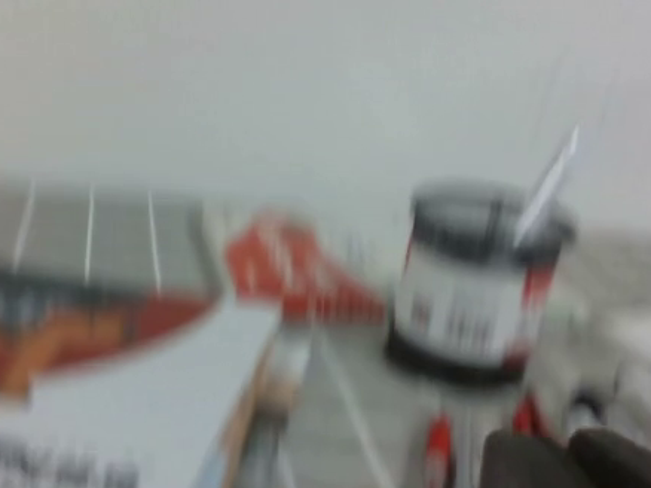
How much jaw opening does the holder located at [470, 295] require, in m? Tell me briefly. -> The width across the holder located at [470, 295] works out to 0.079 meters.
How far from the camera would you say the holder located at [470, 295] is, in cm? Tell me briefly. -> The camera is separated from the holder located at [470, 295] by 48.8 centimeters.
